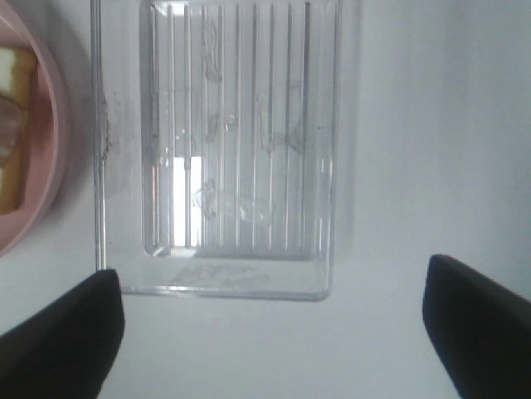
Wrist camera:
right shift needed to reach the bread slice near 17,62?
no
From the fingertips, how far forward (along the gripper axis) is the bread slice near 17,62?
16.2 centimeters
